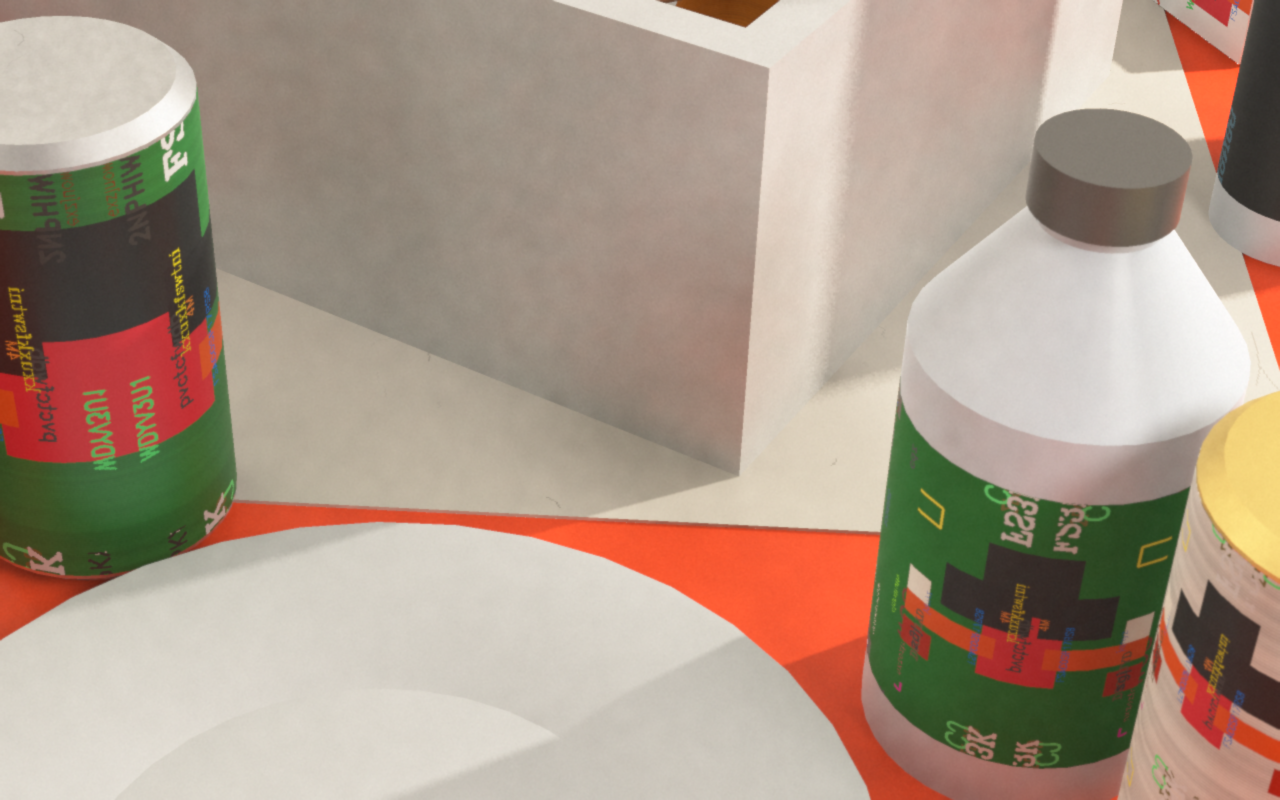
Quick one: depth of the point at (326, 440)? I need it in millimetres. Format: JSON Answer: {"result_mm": 582}
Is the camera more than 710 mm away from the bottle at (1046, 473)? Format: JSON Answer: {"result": false}
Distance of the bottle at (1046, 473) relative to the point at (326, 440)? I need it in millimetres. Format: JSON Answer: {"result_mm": 223}
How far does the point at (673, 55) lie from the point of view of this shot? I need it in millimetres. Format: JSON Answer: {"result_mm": 516}
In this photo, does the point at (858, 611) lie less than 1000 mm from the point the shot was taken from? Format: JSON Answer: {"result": true}
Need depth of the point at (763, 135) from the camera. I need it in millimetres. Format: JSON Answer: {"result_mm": 514}
